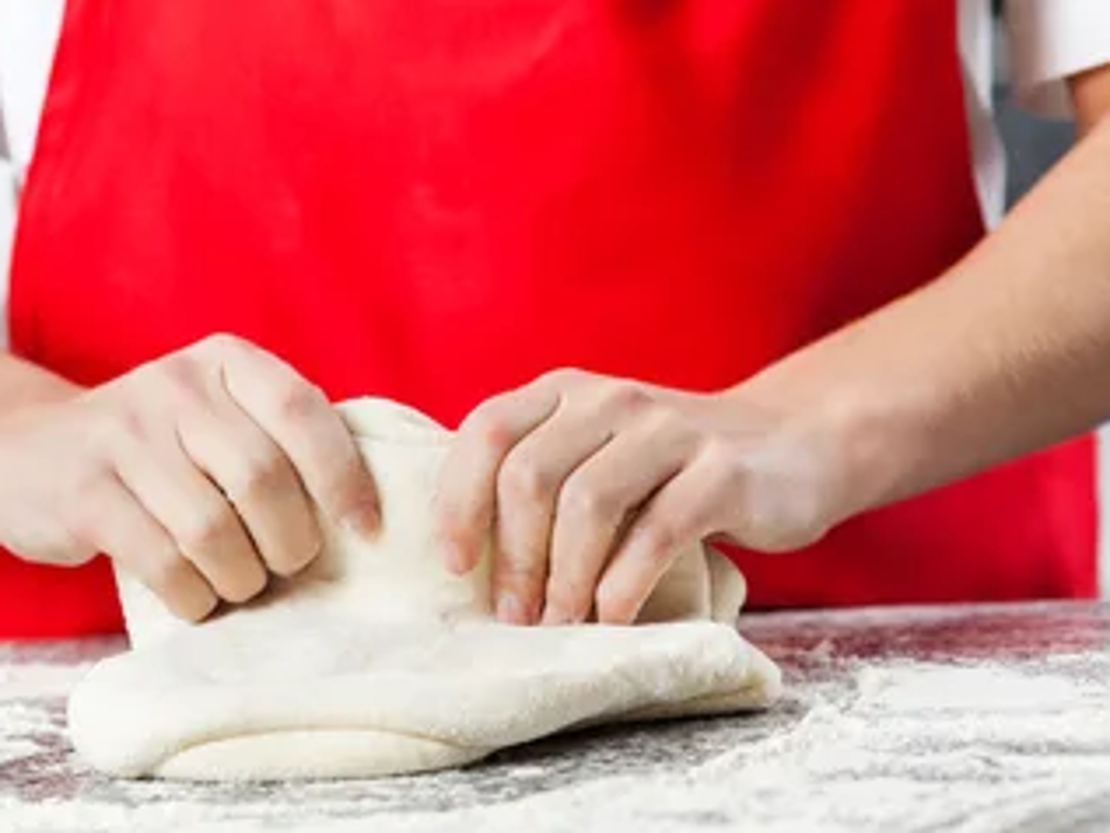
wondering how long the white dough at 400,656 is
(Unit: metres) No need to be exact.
0.2 m.
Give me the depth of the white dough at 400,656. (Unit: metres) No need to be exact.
1.3 m.
